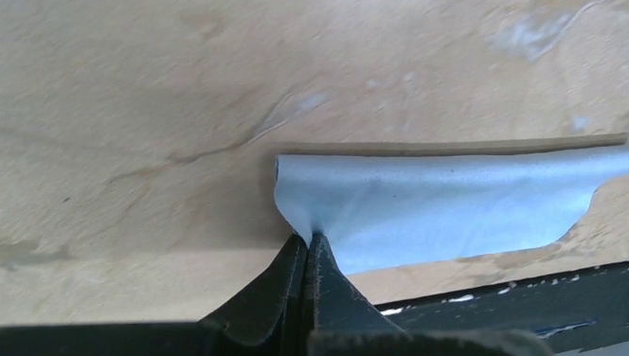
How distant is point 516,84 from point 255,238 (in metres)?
0.098

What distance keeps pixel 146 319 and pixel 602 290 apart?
259 mm

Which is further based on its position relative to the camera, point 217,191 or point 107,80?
point 217,191

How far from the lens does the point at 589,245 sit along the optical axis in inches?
8.14

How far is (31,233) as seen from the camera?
12.1cm

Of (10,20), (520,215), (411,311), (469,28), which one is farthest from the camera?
(411,311)

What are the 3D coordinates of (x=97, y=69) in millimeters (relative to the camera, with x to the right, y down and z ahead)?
(-48, -24, 91)

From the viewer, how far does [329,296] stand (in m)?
0.087

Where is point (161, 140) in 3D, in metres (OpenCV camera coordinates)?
(-0.040, -0.010, 0.108)

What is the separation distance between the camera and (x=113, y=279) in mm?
144

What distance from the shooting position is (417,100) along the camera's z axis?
0.379 ft

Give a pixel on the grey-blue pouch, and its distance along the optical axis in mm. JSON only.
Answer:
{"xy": [453, 208], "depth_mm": 153}

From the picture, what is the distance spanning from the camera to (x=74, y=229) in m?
0.124

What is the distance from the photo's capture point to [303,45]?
0.097 meters

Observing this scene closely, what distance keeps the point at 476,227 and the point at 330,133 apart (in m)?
0.086

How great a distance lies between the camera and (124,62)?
0.091 metres

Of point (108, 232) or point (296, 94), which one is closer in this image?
point (296, 94)

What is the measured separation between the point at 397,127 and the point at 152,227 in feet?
0.270
